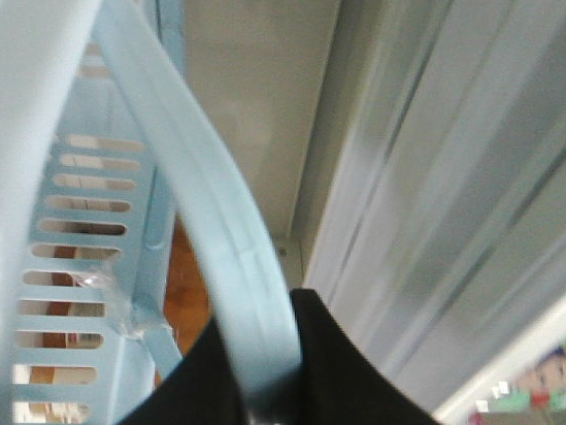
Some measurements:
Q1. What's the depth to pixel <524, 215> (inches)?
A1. The depth is 7.5 in.

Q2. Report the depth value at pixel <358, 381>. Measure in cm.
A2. About 8.0 cm.

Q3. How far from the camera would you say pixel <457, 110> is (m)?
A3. Pixel <457, 110> sits about 0.209 m away.

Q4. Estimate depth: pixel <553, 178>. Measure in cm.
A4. 17.7 cm, roughly.

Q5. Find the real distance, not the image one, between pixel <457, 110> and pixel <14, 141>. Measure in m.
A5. Roughly 0.176 m.

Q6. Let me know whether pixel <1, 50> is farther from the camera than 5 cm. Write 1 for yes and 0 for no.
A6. 1

